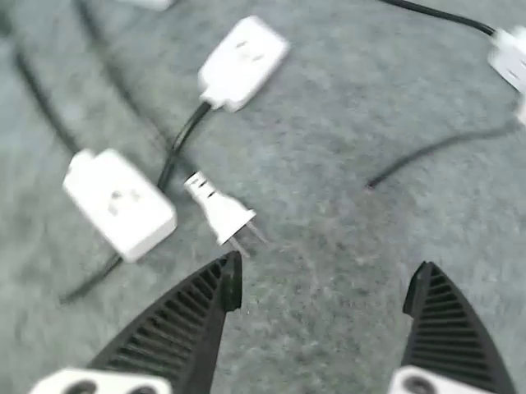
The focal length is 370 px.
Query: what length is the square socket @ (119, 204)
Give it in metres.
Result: I'd say 0.061 metres.
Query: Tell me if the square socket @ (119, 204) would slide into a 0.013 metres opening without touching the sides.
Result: nope
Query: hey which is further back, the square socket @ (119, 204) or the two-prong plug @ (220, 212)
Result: The two-prong plug lies farther out.
